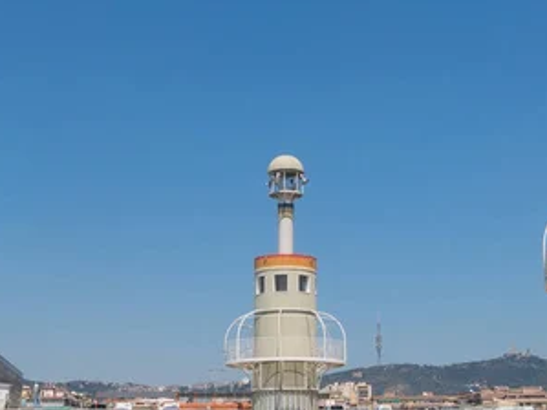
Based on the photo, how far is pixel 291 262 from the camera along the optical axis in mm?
45652

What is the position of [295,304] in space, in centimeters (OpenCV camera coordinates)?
(95, 432, 4527)

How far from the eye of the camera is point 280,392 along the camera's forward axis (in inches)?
1752

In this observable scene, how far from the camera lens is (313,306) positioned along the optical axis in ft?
150

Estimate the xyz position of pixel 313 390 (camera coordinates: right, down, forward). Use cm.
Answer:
(173, 801, 4495)

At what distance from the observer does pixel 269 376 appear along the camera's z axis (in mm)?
44903

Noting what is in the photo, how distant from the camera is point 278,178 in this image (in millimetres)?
47372

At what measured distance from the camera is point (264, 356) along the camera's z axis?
44787 mm

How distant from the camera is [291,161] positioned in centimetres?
4757

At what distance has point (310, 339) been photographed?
148 ft

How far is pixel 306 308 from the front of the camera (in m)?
45.4

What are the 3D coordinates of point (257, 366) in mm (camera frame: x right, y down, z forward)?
(-710, 7002, 45183)
